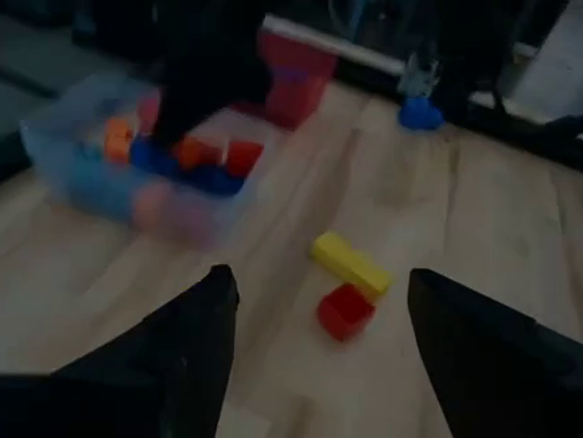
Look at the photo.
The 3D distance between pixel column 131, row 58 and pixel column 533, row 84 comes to 287 cm.
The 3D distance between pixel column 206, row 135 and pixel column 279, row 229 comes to 16 cm.
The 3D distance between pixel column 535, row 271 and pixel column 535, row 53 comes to 395 cm.
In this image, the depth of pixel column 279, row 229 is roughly 41 cm.
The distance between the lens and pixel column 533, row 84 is 327 cm.
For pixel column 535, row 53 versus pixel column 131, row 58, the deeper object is pixel column 535, row 53.
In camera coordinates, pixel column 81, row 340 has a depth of 29 cm.
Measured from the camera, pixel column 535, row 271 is 44 cm away.
